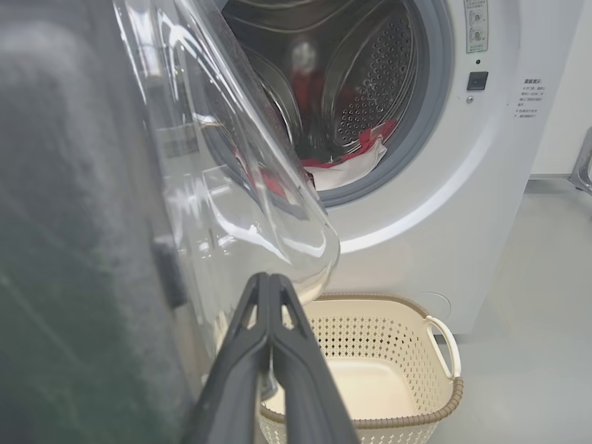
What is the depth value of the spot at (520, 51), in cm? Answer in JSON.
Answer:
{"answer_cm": 40.9}
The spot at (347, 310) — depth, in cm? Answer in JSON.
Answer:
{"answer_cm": 57.7}
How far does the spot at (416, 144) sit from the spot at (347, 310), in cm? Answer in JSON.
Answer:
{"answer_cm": 27.4}
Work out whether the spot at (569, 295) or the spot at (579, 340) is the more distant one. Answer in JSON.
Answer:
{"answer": "spot at (569, 295)"}
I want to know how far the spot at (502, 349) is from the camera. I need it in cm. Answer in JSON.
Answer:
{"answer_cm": 63.5}
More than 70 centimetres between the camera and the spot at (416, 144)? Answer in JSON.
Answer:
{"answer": false}
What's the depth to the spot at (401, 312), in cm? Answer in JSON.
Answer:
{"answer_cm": 55.0}
